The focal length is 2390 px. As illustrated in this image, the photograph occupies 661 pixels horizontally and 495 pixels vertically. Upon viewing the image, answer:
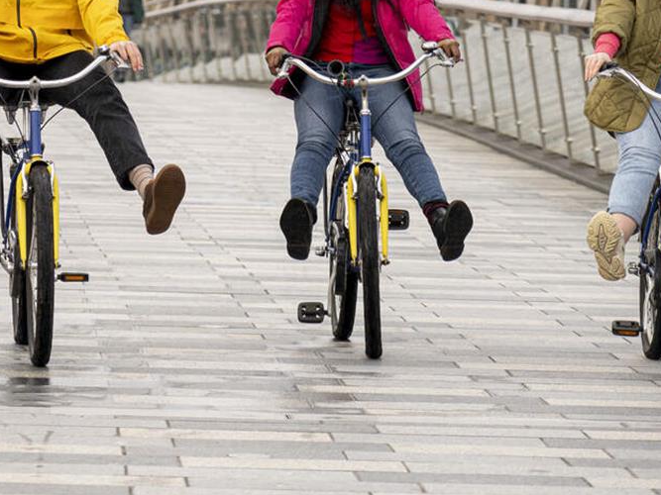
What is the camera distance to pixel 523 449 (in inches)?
272

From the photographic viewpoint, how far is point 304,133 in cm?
881

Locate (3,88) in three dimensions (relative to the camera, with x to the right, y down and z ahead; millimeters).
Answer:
(-1109, -540, 8077)

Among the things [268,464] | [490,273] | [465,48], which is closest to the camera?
[268,464]

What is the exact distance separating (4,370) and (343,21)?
1901 millimetres

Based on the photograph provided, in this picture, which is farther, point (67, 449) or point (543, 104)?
point (543, 104)

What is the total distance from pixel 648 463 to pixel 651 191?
1.85 metres

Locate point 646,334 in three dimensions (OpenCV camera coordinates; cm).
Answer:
(111, 30, 864)

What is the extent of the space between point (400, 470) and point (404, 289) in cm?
399

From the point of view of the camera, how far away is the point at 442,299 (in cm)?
1020

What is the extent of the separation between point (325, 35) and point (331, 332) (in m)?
1.16

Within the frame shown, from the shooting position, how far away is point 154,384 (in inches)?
305

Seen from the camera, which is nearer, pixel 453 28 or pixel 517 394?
pixel 517 394

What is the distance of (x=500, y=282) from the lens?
35.5 feet

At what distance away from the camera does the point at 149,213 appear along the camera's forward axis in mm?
7823

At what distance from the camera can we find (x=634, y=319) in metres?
9.85

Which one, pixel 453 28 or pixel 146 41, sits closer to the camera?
pixel 453 28

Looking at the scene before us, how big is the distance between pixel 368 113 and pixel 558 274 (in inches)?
109

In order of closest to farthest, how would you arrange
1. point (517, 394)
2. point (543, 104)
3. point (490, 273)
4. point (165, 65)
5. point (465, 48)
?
point (517, 394) < point (490, 273) < point (543, 104) < point (465, 48) < point (165, 65)

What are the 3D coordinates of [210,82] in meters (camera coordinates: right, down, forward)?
(-2.01, -2.78, 40.36)

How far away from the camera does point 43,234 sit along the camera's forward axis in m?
7.60

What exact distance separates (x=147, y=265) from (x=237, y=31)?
2942 centimetres

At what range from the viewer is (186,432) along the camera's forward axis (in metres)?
6.95
